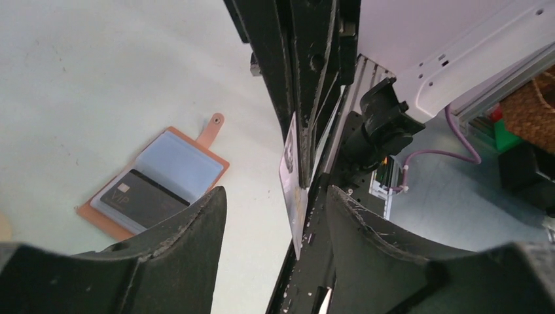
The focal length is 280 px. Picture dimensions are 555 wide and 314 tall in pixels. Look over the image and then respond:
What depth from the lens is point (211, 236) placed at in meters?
0.11

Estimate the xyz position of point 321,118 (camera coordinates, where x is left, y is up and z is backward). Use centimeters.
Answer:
(-3.0, 2.7, -19.7)

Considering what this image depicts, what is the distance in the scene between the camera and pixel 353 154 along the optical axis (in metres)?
0.47

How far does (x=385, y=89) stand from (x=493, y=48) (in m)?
0.13

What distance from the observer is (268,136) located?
1.519 feet

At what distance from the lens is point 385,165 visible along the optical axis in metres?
0.51

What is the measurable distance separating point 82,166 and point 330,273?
34.3 centimetres

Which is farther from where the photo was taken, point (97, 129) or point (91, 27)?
point (91, 27)

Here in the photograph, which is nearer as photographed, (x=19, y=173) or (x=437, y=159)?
(x=19, y=173)

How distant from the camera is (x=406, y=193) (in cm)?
50.2

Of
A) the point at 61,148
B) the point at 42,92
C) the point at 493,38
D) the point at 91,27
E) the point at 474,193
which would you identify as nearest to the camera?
the point at 493,38

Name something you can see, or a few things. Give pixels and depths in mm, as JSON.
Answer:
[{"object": "open reddish-brown leather wallet", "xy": [183, 163], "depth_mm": 375}]

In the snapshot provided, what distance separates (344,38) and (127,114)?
340mm

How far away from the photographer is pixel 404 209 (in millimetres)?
481

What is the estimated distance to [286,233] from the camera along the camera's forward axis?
38.8 cm

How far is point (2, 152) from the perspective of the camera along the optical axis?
12.49 inches

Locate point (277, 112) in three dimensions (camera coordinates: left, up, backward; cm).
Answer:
(0.1, 2.7, -17.1)

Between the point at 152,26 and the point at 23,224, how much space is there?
0.37 m
